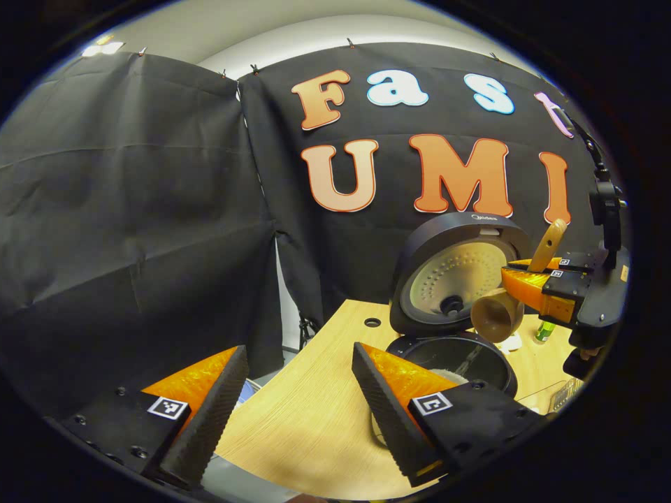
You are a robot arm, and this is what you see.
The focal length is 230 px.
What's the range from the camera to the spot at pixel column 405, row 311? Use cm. 35 cm or so.
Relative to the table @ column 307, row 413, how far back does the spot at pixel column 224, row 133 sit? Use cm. Roughly 45 cm.
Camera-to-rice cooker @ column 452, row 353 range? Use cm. 35 cm.
